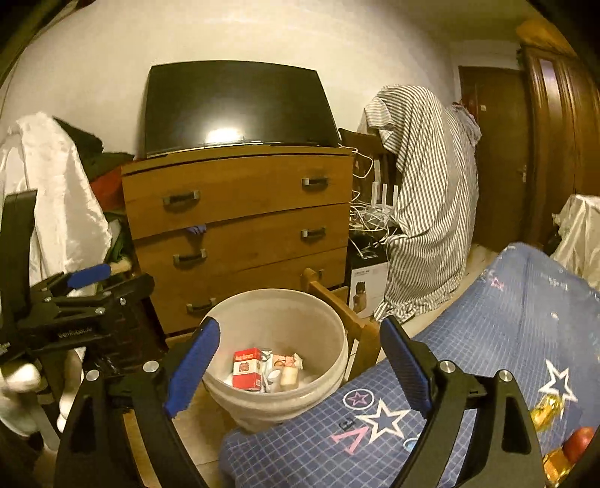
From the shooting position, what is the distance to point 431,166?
1030 mm

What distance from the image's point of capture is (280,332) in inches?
17.78

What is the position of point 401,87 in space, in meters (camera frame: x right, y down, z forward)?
(0.617, -1.036, 1.021)

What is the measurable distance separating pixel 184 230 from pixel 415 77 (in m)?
1.998

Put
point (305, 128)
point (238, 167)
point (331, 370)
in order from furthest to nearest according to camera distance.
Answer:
1. point (305, 128)
2. point (238, 167)
3. point (331, 370)

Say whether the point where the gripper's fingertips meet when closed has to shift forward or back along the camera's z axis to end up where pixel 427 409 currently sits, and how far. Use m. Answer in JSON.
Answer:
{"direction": "back", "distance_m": 0.071}

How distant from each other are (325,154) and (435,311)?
100.6cm

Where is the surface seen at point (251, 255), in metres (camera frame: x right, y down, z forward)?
(-0.151, -0.008, 0.714)

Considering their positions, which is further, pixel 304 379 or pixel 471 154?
pixel 471 154

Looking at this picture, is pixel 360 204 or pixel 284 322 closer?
pixel 284 322

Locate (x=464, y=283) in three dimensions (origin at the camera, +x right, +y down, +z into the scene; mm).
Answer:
(1163, 178, 1334)

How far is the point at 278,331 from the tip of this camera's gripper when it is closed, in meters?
0.344

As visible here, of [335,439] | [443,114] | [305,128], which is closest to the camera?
[335,439]

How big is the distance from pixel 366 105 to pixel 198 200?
1199 mm

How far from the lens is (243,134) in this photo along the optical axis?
0.751 meters

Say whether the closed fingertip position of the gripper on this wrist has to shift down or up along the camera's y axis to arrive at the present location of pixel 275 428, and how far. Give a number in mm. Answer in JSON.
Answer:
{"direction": "down", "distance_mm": 165}

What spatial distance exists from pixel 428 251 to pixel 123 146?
4.876ft

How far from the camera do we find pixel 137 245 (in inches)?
20.63

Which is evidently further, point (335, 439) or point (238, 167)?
point (238, 167)

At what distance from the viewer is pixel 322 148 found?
2.247 feet

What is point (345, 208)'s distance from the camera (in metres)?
0.823

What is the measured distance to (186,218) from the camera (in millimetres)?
563

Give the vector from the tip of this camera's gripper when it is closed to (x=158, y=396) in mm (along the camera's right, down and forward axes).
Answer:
(-48, 9, -74)

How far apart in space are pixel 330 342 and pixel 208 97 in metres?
0.910

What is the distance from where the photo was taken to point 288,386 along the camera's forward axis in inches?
14.15

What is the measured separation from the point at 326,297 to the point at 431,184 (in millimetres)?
998

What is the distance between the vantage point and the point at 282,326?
44.7cm
